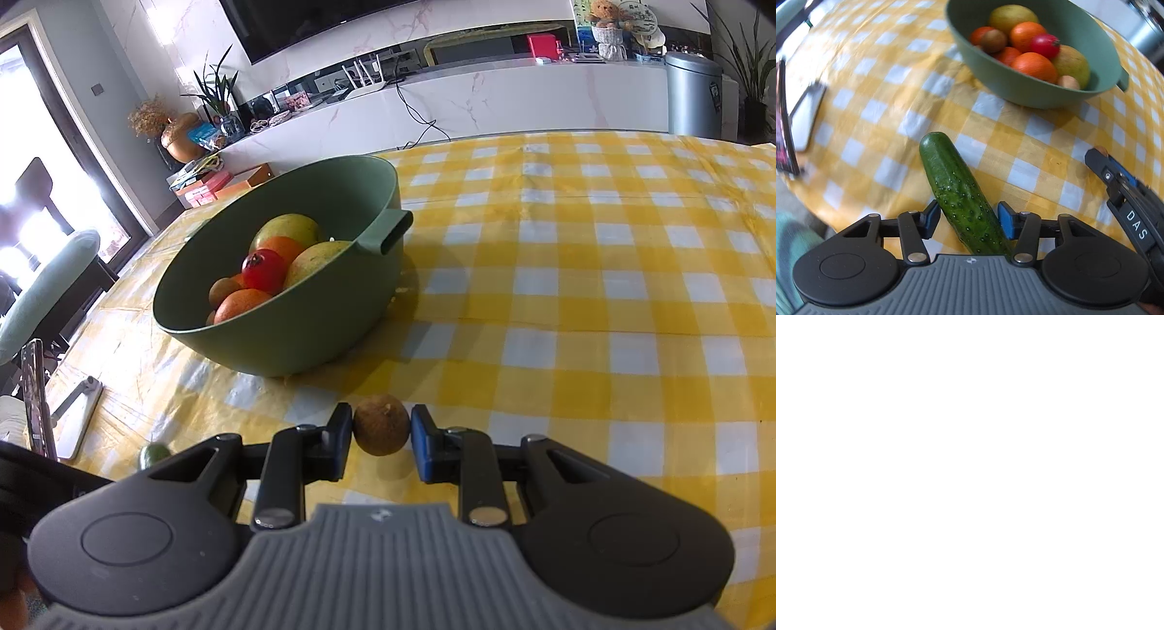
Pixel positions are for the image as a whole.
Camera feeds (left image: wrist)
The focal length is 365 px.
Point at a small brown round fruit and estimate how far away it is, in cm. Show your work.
Position in the image: (381, 431)
Endpoints: (381, 394), (381, 456)
Size in the image = 456 − 394 = 62 px
Actual size ≈ 2.4 cm
Depth = focal length × actual size / size in the image = 365 × 2.4 / 62 = 14.1 cm
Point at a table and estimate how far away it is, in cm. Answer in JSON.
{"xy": [606, 310], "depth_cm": 18.9}
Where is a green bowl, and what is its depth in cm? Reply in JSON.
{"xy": [311, 335], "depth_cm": 19.2}
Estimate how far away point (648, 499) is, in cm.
5.1
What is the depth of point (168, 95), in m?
1.839
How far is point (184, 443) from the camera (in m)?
0.233
